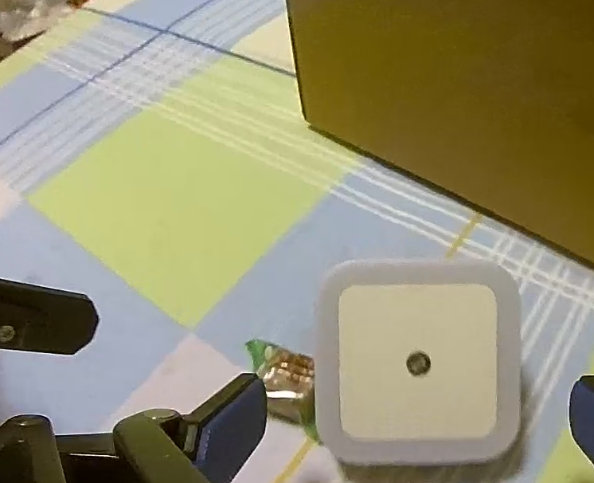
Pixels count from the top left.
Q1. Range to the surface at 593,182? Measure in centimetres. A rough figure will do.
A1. 20 cm.

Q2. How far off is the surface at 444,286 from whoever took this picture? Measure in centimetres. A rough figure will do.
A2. 18 cm.

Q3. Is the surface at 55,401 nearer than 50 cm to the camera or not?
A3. Yes.

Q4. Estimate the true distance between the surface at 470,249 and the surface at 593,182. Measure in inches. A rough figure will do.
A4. 3 in.

